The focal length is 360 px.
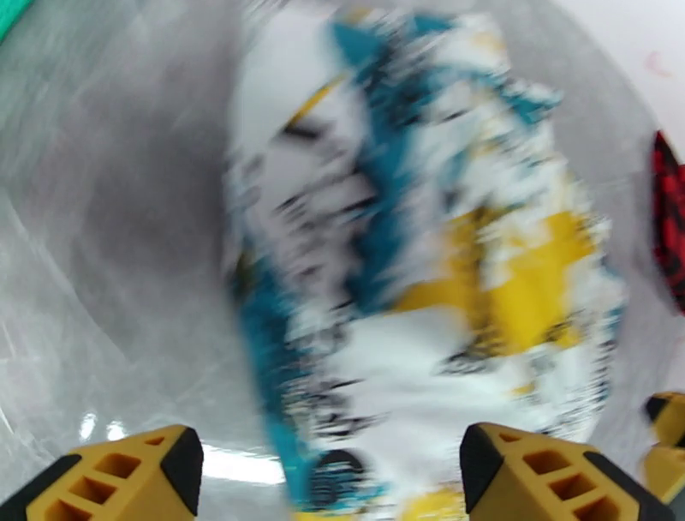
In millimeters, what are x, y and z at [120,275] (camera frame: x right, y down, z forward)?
(-104, 3, 152)

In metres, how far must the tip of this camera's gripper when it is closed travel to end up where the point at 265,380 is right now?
0.073

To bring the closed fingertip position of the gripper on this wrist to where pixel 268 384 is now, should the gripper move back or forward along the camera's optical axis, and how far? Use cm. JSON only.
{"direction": "forward", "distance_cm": 6.3}

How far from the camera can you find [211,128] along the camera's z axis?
0.165m

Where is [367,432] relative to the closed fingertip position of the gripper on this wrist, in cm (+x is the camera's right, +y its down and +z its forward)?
(1.2, 2.5, 6.0)

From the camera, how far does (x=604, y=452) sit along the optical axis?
291 millimetres

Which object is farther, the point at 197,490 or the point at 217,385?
the point at 217,385

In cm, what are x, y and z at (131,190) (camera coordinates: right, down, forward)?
(-10.0, -3.8, 15.3)

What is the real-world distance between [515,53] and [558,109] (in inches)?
2.51

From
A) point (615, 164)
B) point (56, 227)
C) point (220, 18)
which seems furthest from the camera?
point (615, 164)

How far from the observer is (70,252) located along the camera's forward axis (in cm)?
14.2

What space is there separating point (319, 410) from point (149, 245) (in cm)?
11.0

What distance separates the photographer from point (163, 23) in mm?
153

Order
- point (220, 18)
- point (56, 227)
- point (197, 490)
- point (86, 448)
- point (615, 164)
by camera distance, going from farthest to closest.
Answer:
point (615, 164) → point (220, 18) → point (56, 227) → point (197, 490) → point (86, 448)

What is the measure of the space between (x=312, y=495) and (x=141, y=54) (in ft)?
0.817

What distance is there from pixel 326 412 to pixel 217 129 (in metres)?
0.145

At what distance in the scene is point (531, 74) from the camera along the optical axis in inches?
9.46

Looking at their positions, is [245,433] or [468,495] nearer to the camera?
[468,495]

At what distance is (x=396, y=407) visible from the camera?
0.154 m

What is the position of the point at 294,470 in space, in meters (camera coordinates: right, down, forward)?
(-0.019, 0.095, 0.150)

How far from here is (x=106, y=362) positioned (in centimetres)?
14.8

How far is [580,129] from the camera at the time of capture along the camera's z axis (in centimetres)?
26.1

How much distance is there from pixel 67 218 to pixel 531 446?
209mm

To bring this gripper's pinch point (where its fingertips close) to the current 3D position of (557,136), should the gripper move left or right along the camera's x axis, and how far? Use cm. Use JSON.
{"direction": "right", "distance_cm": 19.0}

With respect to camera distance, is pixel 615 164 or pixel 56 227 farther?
pixel 615 164

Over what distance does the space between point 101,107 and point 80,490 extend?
0.179 meters

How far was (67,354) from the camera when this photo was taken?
0.140 m
